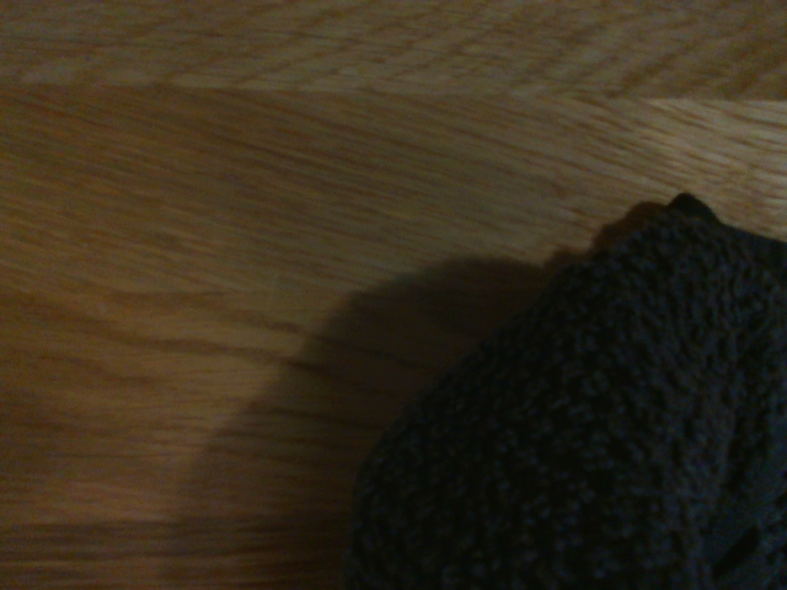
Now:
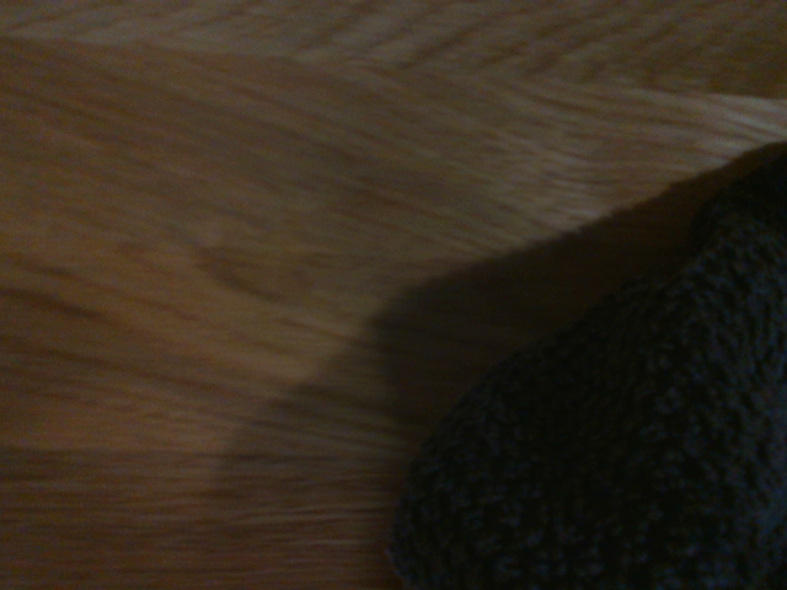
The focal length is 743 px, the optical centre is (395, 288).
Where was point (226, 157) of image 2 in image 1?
[448, 198]
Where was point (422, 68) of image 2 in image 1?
[626, 97]
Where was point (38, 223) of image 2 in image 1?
[274, 275]
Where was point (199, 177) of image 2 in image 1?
[424, 219]
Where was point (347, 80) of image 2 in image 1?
[556, 114]
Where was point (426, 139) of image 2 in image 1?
[637, 167]
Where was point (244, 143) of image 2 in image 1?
[464, 182]
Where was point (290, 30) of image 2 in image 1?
[497, 68]
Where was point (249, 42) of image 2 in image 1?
[459, 83]
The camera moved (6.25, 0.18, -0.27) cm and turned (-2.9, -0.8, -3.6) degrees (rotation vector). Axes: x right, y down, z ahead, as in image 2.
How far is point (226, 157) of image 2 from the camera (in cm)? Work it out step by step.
Match in image 1: (448, 198)
Lens distortion: small
Corrected for the turn = (448, 198) rotated by (2.9, 0.8, 3.6) degrees = (466, 163)
Shift in x = 466 - 226 = 240 px
Pixels from centre = 466 - 395 = 71 px
Depth = (focal length × move right - pixels from centre × move ahead) / shift = (743 × 6.25 - 71 × (-0.27)) / 240 = (4643.75 - (-19.17)) / 240 = 4662.92 / 240 = 19.4 cm
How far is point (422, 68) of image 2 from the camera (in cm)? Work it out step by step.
Match in image 1: (626, 97)
Lens distortion: small
Corrected for the turn = (626, 97) rotated by (2.9, 0.8, 3.6) degrees = (654, 71)
Shift in x = 654 - 422 = 232 px
Pixels from centre = 654 - 395 = 259 px
Depth = (focal length × move right - pixels from centre × move ahead) / shift = (743 × 6.25 - 259 × (-0.27)) / 232 = (4643.75 - (-69.93)) / 232 = 4713.68 / 232 = 20.3 cm
